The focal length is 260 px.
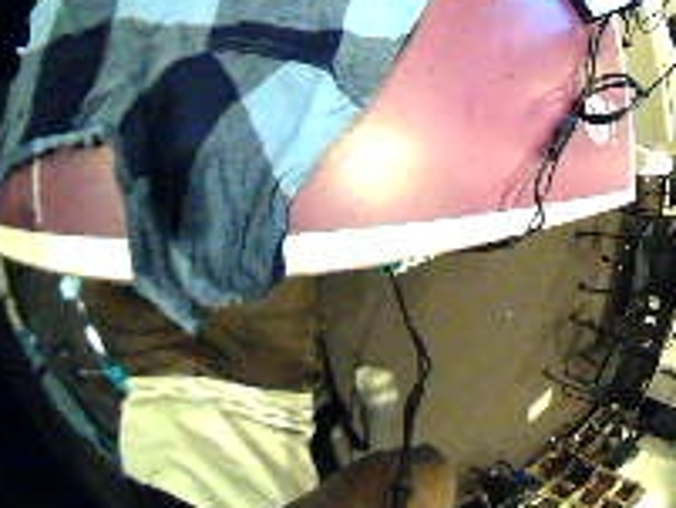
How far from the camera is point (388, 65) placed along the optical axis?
0.125m

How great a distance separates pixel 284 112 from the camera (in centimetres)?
12.3

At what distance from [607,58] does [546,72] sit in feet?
0.689

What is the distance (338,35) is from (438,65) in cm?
7.8

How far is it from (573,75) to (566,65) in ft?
0.056

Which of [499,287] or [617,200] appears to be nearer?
[617,200]

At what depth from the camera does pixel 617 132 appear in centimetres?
20.6

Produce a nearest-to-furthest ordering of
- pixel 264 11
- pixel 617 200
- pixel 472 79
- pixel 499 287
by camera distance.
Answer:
pixel 264 11 → pixel 472 79 → pixel 617 200 → pixel 499 287

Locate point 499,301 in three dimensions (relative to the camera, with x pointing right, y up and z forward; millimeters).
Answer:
(723, -256, 1069)

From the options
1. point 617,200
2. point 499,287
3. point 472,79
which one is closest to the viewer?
point 472,79

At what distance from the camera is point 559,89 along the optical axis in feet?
0.539

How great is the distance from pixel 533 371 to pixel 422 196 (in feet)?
5.879

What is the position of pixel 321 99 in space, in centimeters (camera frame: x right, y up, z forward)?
(-1.2, 7.9, 12.2)

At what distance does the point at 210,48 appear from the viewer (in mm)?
106

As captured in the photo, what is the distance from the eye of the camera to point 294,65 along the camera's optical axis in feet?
0.382

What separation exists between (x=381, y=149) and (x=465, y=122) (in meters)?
0.072

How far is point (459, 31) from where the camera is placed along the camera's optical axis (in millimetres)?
134

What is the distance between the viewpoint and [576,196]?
0.668ft

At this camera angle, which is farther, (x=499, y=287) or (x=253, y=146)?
(x=499, y=287)

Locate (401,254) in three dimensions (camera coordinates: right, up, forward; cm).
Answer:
(4.2, -0.1, 17.3)

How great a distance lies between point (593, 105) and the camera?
0.183m

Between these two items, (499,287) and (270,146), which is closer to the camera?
(270,146)

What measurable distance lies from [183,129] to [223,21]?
6.2 cm
